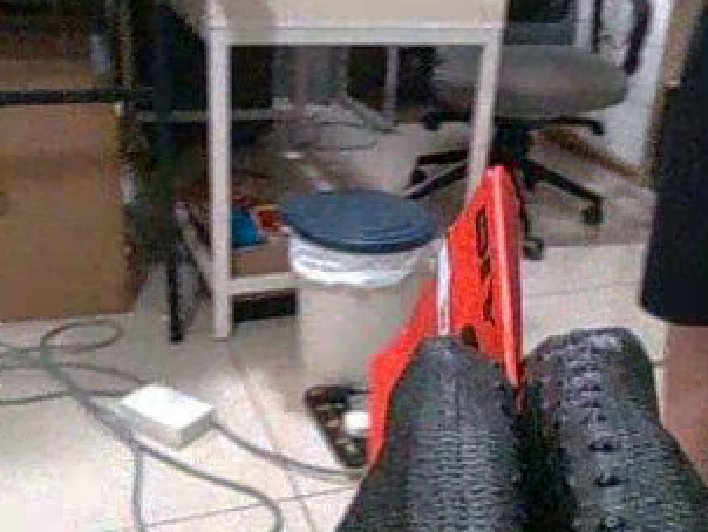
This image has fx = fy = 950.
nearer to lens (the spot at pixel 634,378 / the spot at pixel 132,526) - The spot at pixel 634,378
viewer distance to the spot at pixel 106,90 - 5.4 ft
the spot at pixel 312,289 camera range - 5.3 ft
